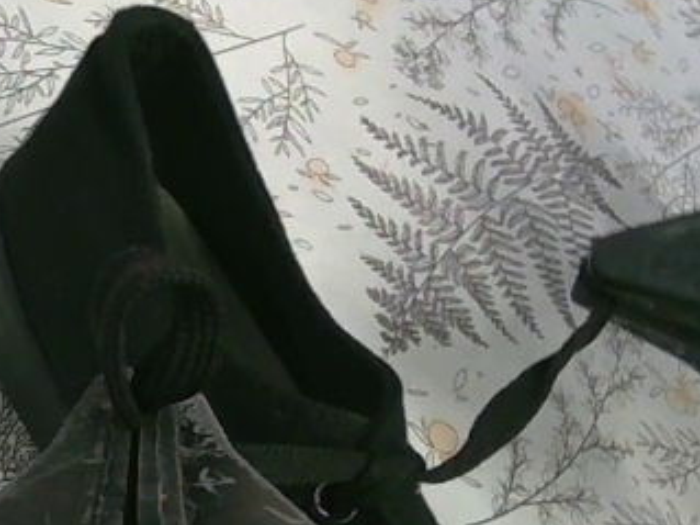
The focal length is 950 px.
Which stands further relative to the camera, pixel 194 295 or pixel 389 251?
pixel 389 251

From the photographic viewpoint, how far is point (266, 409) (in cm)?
17.1

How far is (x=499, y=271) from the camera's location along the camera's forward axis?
12.78 inches

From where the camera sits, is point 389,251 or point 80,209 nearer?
point 80,209

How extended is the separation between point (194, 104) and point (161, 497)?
119mm

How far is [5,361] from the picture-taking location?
0.636ft

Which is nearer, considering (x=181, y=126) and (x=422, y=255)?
(x=181, y=126)

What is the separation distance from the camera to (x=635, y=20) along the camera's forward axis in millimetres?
476

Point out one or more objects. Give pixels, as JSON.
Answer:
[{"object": "lace", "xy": [523, 392]}]

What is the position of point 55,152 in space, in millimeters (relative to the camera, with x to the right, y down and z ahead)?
(-59, -22, 185)

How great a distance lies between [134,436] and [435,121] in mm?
255

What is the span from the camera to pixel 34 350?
184mm

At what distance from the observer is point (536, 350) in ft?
1.032

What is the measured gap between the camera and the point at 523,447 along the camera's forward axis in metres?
0.290

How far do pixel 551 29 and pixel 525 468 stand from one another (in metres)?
0.217

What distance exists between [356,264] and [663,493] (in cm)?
12.0

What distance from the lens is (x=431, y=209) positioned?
32.2cm

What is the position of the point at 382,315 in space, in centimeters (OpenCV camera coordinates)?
(0.9, 1.6, 28.5)
